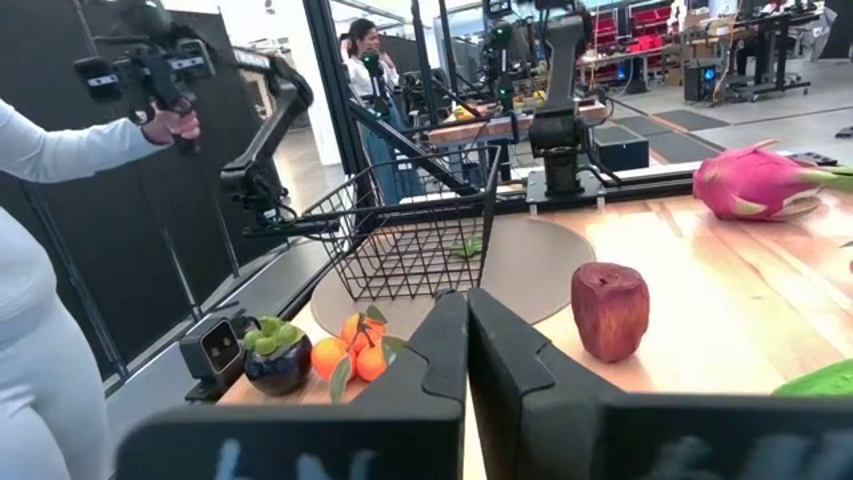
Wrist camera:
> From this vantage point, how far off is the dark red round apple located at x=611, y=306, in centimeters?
about 32.8cm
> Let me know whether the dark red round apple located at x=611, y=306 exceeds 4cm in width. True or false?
true
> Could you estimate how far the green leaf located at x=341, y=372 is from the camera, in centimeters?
about 36.7cm
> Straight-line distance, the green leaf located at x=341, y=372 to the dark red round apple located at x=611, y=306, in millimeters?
about 224mm
